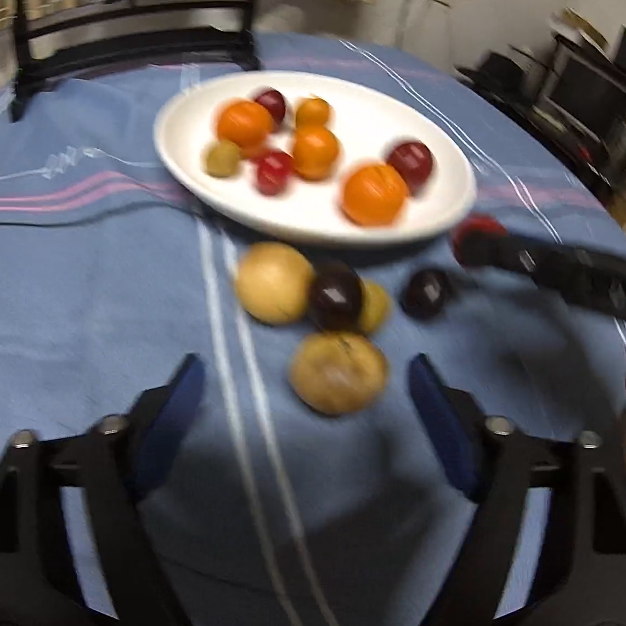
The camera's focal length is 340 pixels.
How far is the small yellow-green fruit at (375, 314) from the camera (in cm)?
17.0
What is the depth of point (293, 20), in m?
0.91
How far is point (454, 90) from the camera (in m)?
0.48
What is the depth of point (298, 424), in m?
0.13
